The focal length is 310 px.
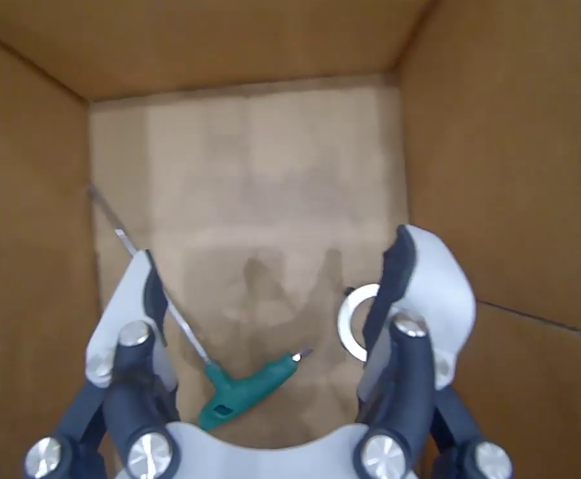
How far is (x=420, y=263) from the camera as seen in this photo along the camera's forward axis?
0.294ft

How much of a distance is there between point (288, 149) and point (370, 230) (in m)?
0.077

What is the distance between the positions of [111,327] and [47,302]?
5.23 inches

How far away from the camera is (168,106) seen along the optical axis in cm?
21.2

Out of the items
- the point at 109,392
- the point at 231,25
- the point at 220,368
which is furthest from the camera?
the point at 220,368

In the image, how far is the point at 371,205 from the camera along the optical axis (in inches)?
8.19

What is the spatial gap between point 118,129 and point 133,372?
196mm

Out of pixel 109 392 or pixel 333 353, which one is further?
pixel 333 353

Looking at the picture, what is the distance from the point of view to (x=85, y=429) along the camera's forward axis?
71 mm

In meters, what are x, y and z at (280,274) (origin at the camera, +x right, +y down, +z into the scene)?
(-0.008, 0.023, 0.209)

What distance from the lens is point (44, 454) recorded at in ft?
0.205

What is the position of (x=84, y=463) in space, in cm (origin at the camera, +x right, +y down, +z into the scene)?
(-4.8, 5.3, 6.7)

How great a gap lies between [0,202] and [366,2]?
22.2 centimetres

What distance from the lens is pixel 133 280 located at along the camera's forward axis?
0.099 m

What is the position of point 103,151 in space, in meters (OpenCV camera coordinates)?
(-0.133, -0.062, 0.211)

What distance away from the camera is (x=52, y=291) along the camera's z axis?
0.181 meters

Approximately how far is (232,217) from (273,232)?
3.0 cm

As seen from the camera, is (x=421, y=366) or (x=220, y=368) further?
(x=220, y=368)

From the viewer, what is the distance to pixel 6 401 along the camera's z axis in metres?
0.143

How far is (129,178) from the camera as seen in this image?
8.30 inches

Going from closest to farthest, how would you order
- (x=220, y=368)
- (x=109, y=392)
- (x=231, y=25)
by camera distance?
(x=109, y=392) → (x=231, y=25) → (x=220, y=368)

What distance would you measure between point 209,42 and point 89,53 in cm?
6.9
